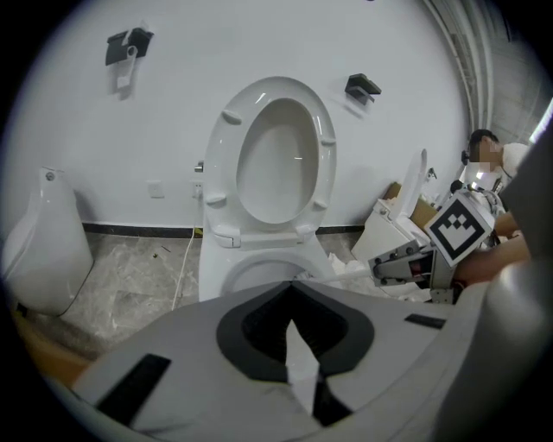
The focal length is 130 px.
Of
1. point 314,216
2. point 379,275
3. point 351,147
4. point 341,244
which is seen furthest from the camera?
point 341,244

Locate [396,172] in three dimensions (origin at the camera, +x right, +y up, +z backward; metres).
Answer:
(0.995, 0.410, -0.934)

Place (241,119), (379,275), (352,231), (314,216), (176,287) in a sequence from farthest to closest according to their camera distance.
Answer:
(352,231) → (176,287) → (314,216) → (241,119) → (379,275)

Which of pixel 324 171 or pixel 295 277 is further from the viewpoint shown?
pixel 295 277

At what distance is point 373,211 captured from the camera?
2.691ft

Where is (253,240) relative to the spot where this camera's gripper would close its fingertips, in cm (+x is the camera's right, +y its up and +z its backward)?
(-9.5, -0.9, -23.4)

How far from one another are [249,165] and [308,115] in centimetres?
19.5

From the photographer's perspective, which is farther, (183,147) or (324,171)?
(183,147)

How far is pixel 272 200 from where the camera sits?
37.7cm

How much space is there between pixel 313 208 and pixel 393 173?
3.597 feet

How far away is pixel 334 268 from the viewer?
837mm

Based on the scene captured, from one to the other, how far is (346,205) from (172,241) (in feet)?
4.237

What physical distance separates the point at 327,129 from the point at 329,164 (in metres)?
0.096

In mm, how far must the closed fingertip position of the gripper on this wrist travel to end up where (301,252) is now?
299

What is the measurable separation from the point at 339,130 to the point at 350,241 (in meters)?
0.939

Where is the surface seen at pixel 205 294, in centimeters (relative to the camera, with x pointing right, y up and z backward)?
(-16.9, -16.3, -22.4)

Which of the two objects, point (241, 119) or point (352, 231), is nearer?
point (241, 119)

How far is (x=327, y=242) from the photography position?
1061mm

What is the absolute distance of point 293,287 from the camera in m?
0.096

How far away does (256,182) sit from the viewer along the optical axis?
341mm

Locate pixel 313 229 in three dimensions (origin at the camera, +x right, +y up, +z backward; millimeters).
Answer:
(89, -38, -418)

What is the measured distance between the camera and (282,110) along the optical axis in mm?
265

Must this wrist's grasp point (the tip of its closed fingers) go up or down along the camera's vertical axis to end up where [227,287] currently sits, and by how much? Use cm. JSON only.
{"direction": "down", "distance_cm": 11.5}

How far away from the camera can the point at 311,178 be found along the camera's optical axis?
1.154ft

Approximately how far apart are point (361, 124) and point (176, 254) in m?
1.334

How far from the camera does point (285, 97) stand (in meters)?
0.234

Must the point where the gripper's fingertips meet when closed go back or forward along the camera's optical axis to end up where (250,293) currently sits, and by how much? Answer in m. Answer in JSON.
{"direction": "back", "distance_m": 0.028}
